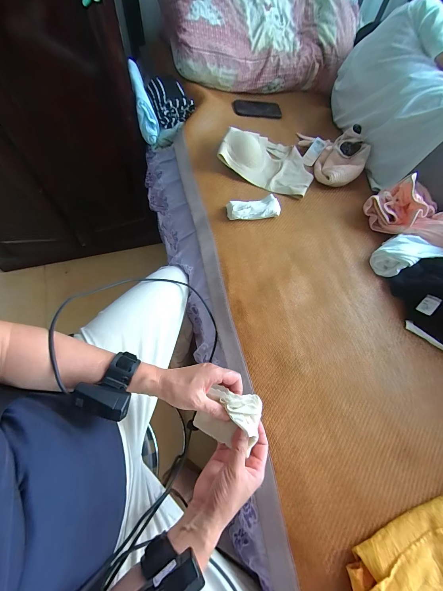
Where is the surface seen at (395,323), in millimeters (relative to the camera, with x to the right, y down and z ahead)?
(398, 63, 564)

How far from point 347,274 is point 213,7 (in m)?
0.958

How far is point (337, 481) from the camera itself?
1.387 feet

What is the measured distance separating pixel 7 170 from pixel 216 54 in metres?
0.767

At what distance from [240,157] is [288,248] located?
0.318 m

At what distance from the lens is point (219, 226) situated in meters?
0.657

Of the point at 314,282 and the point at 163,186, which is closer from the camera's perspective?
the point at 314,282

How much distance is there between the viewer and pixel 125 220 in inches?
42.80

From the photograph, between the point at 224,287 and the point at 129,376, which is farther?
the point at 224,287

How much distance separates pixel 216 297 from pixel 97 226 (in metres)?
0.774

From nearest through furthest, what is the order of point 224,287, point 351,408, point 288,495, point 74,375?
1. point 74,375
2. point 288,495
3. point 351,408
4. point 224,287

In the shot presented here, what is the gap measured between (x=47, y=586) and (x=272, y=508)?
313 millimetres

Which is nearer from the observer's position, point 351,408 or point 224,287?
point 351,408

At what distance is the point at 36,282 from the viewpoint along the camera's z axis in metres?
1.095

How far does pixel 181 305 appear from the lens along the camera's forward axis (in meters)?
0.587

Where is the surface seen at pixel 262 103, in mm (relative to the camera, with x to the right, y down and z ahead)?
(154, -725, 932)

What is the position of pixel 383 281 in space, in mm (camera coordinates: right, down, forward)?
(398, -34, 605)

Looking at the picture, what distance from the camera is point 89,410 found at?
308 millimetres

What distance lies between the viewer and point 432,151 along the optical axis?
2.095 ft

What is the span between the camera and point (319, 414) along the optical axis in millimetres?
466

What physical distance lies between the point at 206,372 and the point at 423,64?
38.99 inches

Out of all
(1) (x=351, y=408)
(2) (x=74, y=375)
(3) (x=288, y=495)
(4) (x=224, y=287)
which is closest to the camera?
(2) (x=74, y=375)

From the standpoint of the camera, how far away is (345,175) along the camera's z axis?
0.719 m
